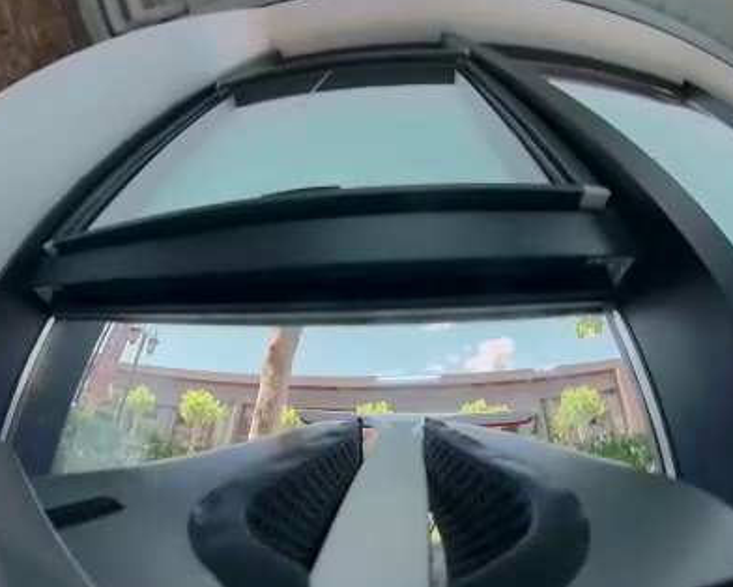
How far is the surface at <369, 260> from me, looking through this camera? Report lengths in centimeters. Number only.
24
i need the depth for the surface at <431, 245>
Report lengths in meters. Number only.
0.24
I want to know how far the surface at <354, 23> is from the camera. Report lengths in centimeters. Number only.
111
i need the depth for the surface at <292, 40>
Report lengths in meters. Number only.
1.19
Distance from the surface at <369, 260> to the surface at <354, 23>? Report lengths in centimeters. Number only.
162
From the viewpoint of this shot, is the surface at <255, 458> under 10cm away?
Yep
